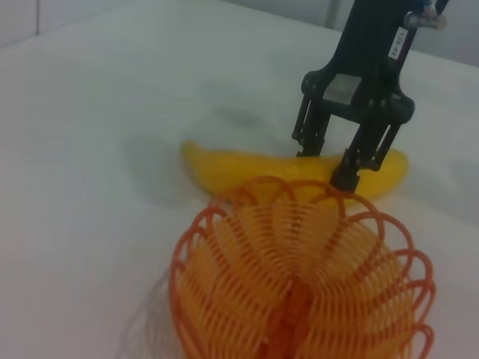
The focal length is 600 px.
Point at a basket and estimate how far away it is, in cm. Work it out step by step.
Pixel: (283, 278)
Edge pixels: (171, 268), (432, 268)
Apparent size = 432 - 171 = 261 px
Real size ~ 13.8 cm
Depth = focal length * real size / apparent size = 600 * 13.8 / 261 = 31.7 cm
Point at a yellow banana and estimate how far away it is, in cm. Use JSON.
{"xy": [220, 172], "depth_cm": 43.8}
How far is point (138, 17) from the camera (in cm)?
80.0
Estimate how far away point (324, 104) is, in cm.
42.7
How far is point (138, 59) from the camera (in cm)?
66.2
